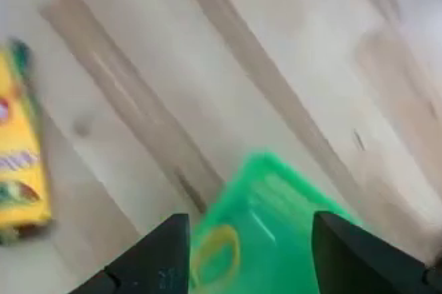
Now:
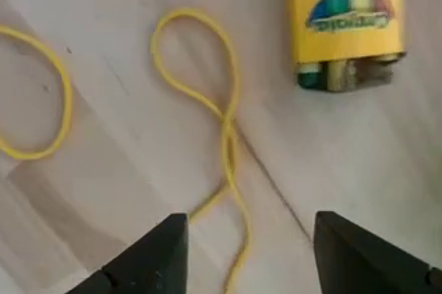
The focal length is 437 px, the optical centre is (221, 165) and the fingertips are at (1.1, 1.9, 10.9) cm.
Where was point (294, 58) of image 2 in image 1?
out of view
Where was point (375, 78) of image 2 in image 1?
[34, 236]
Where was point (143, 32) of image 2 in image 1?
out of view
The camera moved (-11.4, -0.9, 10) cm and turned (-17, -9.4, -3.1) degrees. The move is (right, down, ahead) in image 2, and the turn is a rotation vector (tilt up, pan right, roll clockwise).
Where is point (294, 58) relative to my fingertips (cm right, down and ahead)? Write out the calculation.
Same point in image 1: out of view, so can't triangulate
Depth by eye ≈ 14.9 cm
Right of the camera = (x - centre x) · depth / focal length = (294 - 221) · 14.9 / 437 = 2.5 cm
Down from the camera = (y - centre y) · depth / focal length = (58 - 165) · 14.9 / 437 = -3.6 cm
Offset = (right, down, depth) - fingertips = (2.5, -3.6, 14.9) - (1.1, 1.9, 10.9) = (1.4, -5.5, 4.0) cm
Between the fingers? no
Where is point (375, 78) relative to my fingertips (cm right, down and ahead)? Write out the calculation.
Same point in image 1: (34, 236)
Lens distortion: small
Without the rotation = (34, 236) rotated by (17, 9.4, 3.1) degrees = (114, 97)
Shift in x = 114 - 375 = -261 px
Pixels from centre = 114 - 221 = -107 px
Depth = (focal length · move right - pixels from centre · move ahead) / shift = (437 · (-11.4) - (-107) · 10) / (-261) = (-4981.8 - (-1070)) / (-261) = -3911.8 / (-261) = 15.0 cm
Right of the camera = (x - centre x) · depth / focal length = (375 - 221) · 15.0 / 437 = 5.3 cm
Down from the camera = (y - centre y) · depth / focal length = (78 - 165) · 15.0 / 437 = -3.0 cm
Offset = (right, down, depth) - fingertips = (5.3, -3.0, 15.0) - (1.1, 1.9, 10.9) = (4.2, -4.9, 4.1) cm
Between the fingers? no
